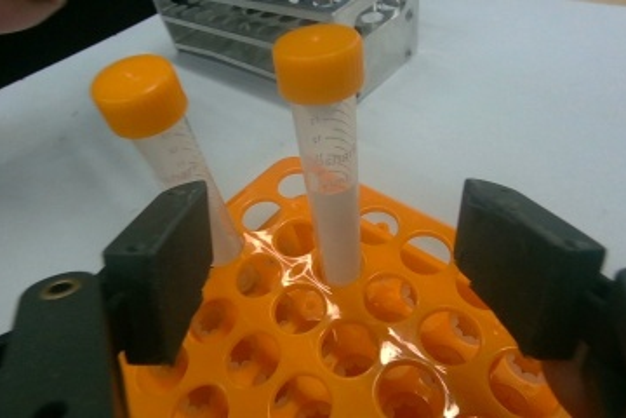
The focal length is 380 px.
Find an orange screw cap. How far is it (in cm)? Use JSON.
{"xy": [138, 93], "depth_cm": 8.7}
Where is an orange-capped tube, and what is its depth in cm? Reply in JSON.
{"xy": [319, 56], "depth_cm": 8.1}
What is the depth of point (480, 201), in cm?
8.7
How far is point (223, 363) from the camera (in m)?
0.124
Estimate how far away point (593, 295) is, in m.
0.067
